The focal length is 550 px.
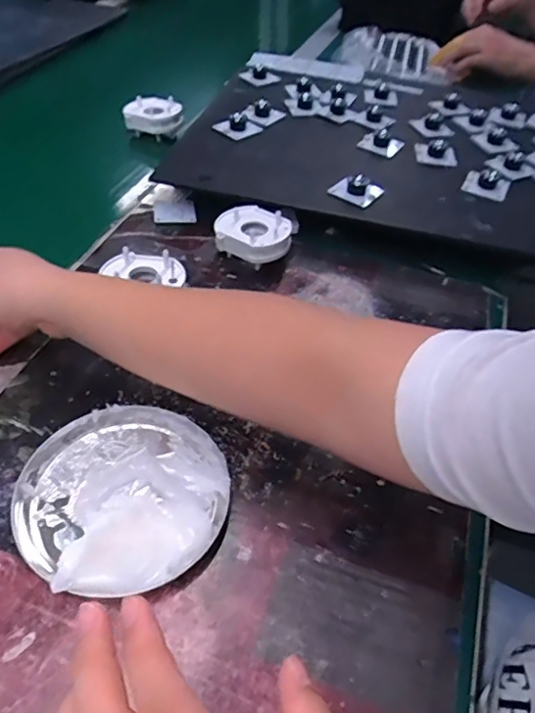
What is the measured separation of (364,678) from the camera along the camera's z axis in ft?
0.962

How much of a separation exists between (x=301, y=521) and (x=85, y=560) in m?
0.132

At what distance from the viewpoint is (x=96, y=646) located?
19.5 cm

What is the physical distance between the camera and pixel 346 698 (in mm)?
286

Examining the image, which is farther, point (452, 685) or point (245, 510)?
point (245, 510)

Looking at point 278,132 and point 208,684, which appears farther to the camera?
point 278,132

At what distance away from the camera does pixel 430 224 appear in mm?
529

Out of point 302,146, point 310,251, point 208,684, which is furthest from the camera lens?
point 302,146

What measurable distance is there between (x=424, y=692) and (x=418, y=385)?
0.166 m

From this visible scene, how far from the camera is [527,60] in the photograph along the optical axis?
0.934 meters

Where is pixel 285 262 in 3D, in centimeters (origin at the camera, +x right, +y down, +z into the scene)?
(1.8, -9.2, 54.6)

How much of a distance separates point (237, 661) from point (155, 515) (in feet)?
0.299

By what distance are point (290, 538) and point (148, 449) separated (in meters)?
0.114

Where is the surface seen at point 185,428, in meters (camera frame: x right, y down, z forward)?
(-0.058, 0.051, 0.389)

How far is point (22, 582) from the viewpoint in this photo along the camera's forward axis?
315 mm

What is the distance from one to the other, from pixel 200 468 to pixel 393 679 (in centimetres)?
16.6

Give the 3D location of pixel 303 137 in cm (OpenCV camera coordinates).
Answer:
(4.2, -26.0, 65.6)

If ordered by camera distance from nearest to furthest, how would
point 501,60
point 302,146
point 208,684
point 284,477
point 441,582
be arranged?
point 208,684 < point 441,582 < point 284,477 < point 302,146 < point 501,60

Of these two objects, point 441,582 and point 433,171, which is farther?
point 433,171

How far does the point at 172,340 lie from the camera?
34.0 centimetres

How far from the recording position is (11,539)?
1.089ft

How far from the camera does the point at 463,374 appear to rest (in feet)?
0.828

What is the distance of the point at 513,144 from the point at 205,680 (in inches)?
25.71
